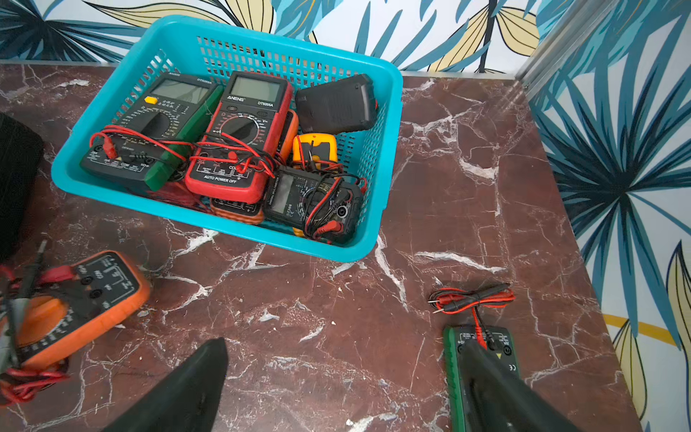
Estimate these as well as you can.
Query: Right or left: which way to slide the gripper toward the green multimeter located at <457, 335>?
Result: right
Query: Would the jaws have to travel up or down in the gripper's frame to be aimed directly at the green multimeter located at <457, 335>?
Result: down
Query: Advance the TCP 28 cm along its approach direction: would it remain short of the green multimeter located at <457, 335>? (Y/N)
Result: N
